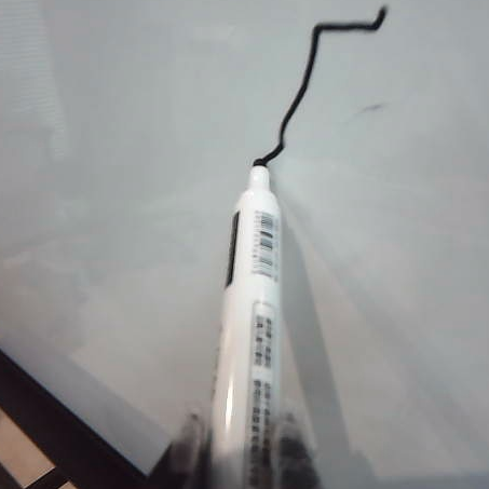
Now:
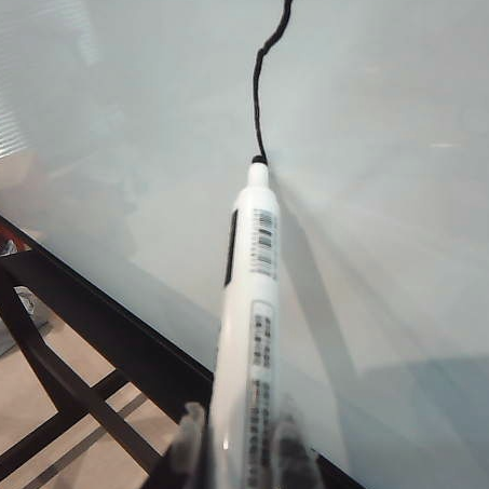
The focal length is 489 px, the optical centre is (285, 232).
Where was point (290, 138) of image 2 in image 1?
[206, 291]
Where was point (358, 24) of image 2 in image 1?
hidden
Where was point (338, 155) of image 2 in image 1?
hidden
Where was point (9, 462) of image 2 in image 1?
out of view
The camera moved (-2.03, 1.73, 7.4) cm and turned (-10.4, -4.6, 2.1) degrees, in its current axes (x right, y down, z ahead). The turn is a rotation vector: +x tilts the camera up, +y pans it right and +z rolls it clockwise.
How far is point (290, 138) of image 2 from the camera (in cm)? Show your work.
Match in image 1: (206, 291)
Lens distortion: small
Corrected for the turn = (206, 291) rotated by (10.4, 4.6, -2.1) degrees = (247, 204)
Shift in y = 204 - 138 = 66 px
Pixels from centre = 204 - 232 = -28 px
Depth = (focal length * move down - pixels from centre * move ahead) / shift = (489 * 1.73 - (-28) * 7.4) / 66 = (845.97 - (-207.2)) / 66 = 1053.17 / 66 = 16.0 cm
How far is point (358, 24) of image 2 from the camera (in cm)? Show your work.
Match in image 1: hidden, so can't triangulate
Estimated depth ~ 12.4 cm
